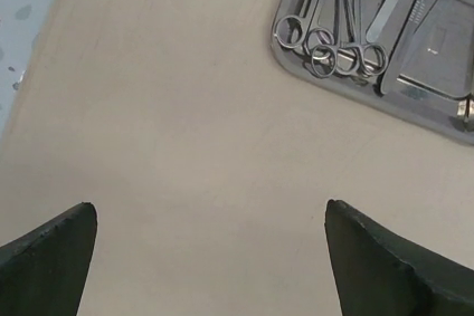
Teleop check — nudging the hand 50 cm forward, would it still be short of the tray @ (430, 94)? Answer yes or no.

No

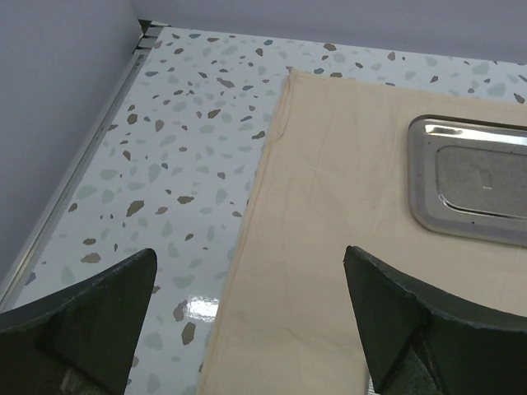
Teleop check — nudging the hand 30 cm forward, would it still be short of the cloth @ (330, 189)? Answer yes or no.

No

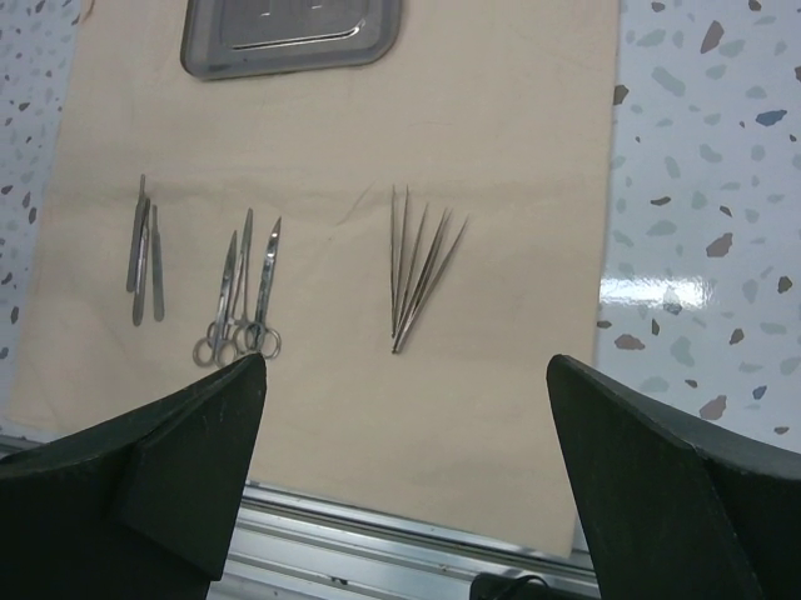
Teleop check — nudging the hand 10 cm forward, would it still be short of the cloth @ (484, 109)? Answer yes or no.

Yes

